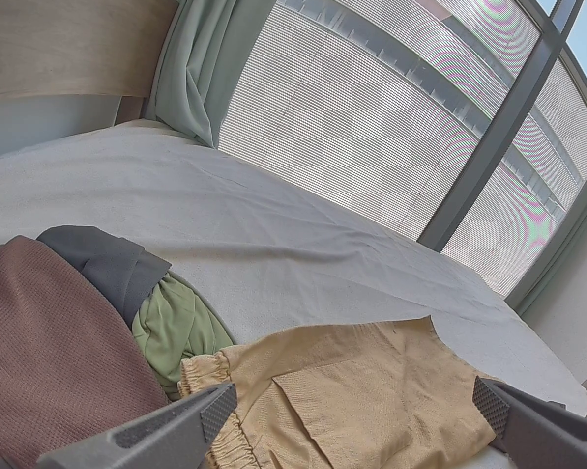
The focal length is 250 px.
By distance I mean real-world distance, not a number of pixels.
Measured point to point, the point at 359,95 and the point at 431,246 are 36.1 inches apart.
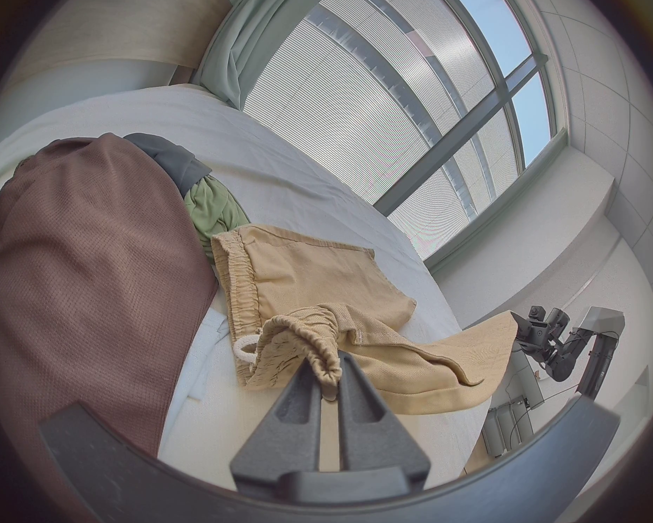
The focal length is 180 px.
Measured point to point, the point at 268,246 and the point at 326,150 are 44.1 inches apart.
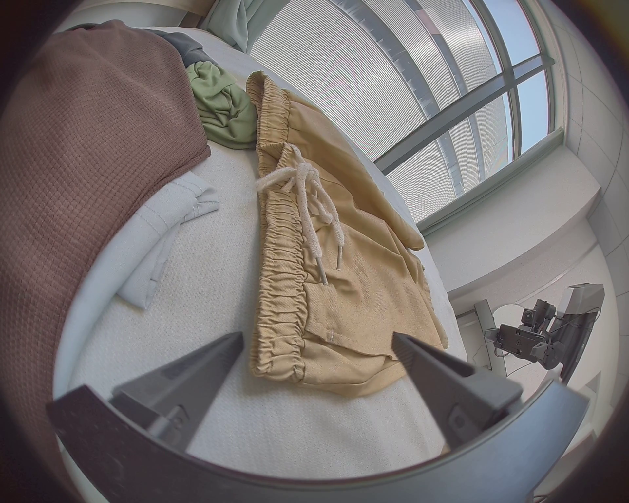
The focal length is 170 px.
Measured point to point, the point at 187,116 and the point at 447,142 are 69.1 inches apart.
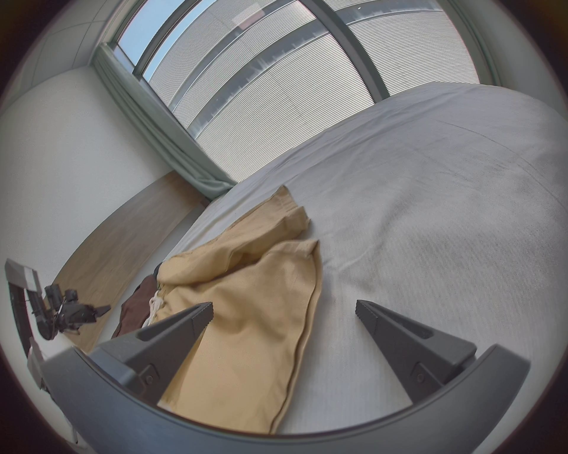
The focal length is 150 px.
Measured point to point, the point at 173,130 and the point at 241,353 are 57.5 inches apart.
